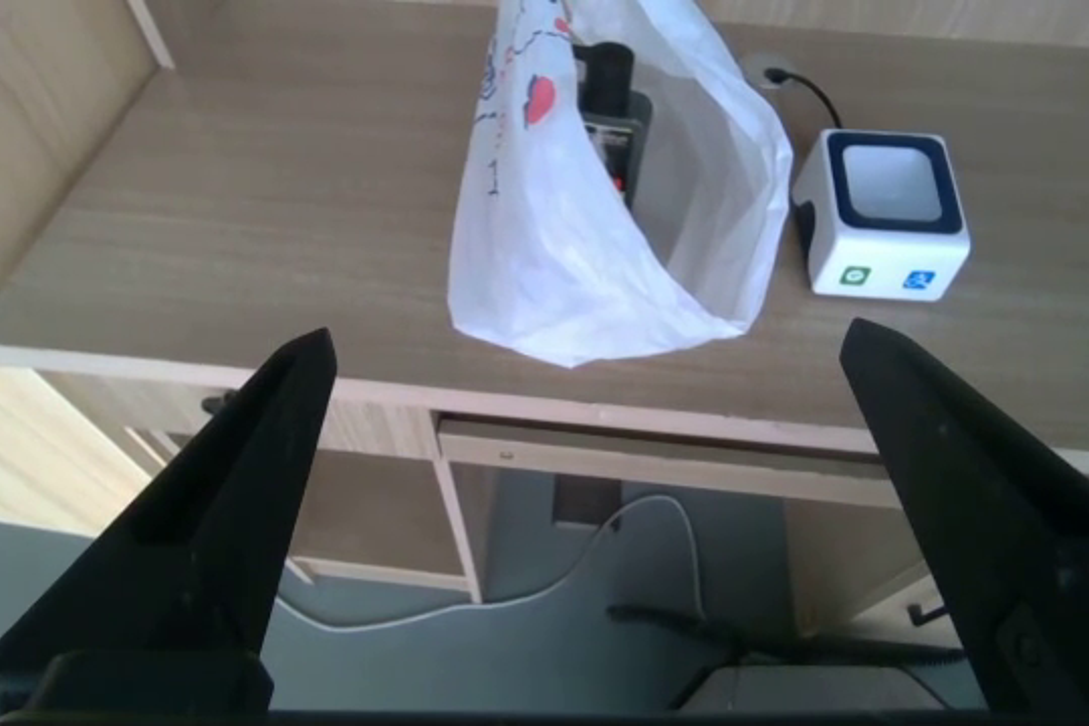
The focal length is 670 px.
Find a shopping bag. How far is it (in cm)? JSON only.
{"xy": [608, 202], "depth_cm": 33.0}
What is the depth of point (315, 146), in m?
0.564
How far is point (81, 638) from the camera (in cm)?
7.1
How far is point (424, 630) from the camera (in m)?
1.005
